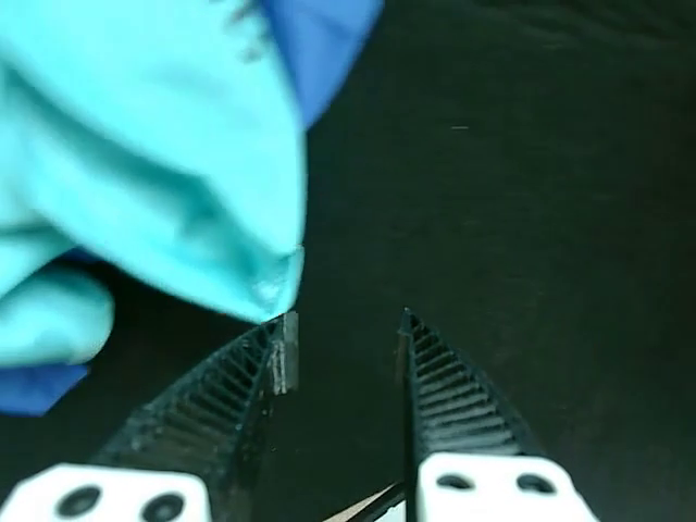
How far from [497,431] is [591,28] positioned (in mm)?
176

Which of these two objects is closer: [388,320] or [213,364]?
[213,364]

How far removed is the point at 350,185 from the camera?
217 mm

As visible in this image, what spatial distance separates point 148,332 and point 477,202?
166 millimetres

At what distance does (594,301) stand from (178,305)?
0.613 feet

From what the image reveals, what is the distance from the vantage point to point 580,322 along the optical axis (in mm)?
213

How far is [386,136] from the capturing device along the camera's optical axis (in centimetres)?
21.2

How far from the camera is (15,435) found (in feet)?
0.85

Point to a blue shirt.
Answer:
(321, 44)

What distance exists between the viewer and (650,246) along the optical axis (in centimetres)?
20.7

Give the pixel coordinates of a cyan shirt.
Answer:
(141, 141)

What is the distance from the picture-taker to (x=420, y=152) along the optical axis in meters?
0.21

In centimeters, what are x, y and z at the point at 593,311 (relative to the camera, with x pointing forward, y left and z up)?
(21.2, -10.5, -2.3)

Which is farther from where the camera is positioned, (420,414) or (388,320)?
(388,320)

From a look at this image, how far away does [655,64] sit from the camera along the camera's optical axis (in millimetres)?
196

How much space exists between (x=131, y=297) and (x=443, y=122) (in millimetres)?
166

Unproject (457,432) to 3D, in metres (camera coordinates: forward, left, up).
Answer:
(0.090, -0.020, -0.032)

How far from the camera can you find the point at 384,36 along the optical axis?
20.7 centimetres

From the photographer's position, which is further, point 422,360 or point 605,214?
point 605,214
